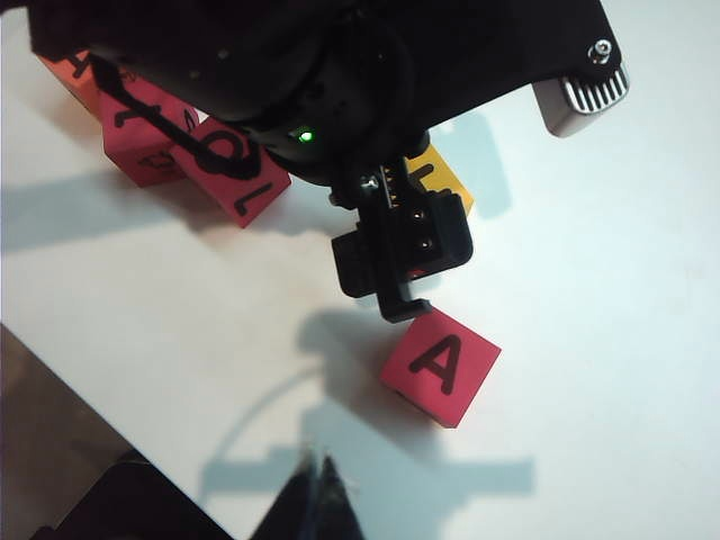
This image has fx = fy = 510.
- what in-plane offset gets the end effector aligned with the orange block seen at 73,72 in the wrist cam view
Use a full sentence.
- The gripper is lined up with the orange block seen at 73,72 once it moves 0.197m to the left and 0.012m up.
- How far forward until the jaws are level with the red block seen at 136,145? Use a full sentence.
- The approach-axis offset between the TCP and the red block seen at 136,145 is 0.256m.
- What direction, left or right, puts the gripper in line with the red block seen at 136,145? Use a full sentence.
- The side of the gripper that the red block seen at 136,145 is on is the left.
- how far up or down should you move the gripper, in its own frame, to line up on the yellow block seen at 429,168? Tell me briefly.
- It's 0.032m down in the gripper's frame.
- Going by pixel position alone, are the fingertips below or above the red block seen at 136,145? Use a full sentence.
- The fingertips appear below the red block seen at 136,145 in the photo.
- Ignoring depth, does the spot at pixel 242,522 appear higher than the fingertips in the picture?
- No.
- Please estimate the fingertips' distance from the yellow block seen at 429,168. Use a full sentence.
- The yellow block seen at 429,168 is located 0.249m from the end effector's fingertips.
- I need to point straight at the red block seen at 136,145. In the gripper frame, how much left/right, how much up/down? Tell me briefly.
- It's 0.143m to the left and 0.023m down.
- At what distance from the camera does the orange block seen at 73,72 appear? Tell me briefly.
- The orange block seen at 73,72 sits 0.351m from the camera.
